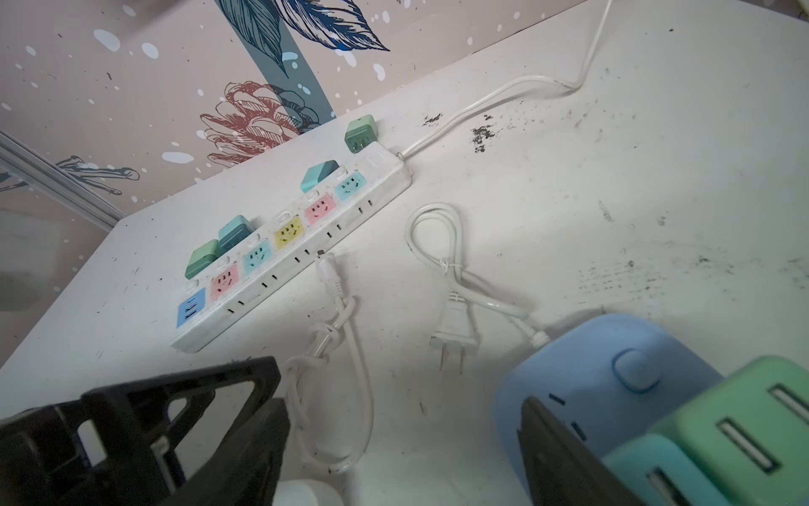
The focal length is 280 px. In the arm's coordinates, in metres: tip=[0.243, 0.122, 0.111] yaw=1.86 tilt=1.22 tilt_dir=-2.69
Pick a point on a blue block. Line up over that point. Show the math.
Blue block: at (237, 229)
Going straight down, the gripper lands at: (471, 453)
Offset right in the image ≈ -0.259 m
Offset up in the image ≈ 0.240 m
Image right, in the arm's axes = (cos(yaw), sin(yaw)) = (cos(1.86), sin(1.86)) = (-0.285, 0.958)
Image up, in the arm's axes = (-sin(yaw), cos(yaw)) = (-0.958, -0.285)
Move = offset right × image right + offset up × image up = -0.259 × (-0.285, 0.958) + 0.240 × (-0.958, -0.285) = (-0.156, -0.317) m
Target = tip + move = (0.243, 0.122) + (-0.156, -0.317) = (0.087, -0.195) m
Length of the move = √((-0.156)² + (-0.317)²) = 0.353 m
Lined up already (within 0.02 m)? 0.353 ≥ 0.02, so no
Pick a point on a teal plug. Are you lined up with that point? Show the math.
Teal plug: at (318, 173)
Going straight down, the gripper lands at: (471, 453)
Offset right in the image ≈ -0.144 m
Offset up in the image ≈ 0.292 m
Image right, in the arm's axes = (cos(yaw), sin(yaw)) = (cos(1.86), sin(1.86)) = (-0.285, 0.958)
Image up, in the arm's axes = (-sin(yaw), cos(yaw)) = (-0.958, -0.285)
Move = offset right × image right + offset up × image up = -0.144 × (-0.285, 0.958) + 0.292 × (-0.958, -0.285) = (-0.239, -0.221) m
Target = tip + move = (0.243, 0.122) + (-0.239, -0.221) = (0.004, -0.099) m
Length of the move = √((-0.239)² + (-0.221)²) = 0.326 m
Lined up (within 0.02 m)? 0.326 ≥ 0.02, so no
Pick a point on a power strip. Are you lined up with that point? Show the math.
Power strip: at (279, 250)
Going straight down, the gripper lands at: (471, 453)
Offset right in the image ≈ -0.166 m
Offset up in the image ≈ 0.174 m
Image right, in the arm's axes = (cos(yaw), sin(yaw)) = (cos(1.86), sin(1.86)) = (-0.285, 0.958)
Image up, in the arm's axes = (-sin(yaw), cos(yaw)) = (-0.958, -0.285)
Move = offset right × image right + offset up × image up = -0.166 × (-0.285, 0.958) + 0.174 × (-0.958, -0.285) = (-0.119, -0.209) m
Target = tip + move = (0.243, 0.122) + (-0.119, -0.209) = (0.124, -0.087) m
Length of the move = √((-0.119)² + (-0.209)²) = 0.241 m
Lined up (within 0.02 m)? 0.241 ≥ 0.02, so no
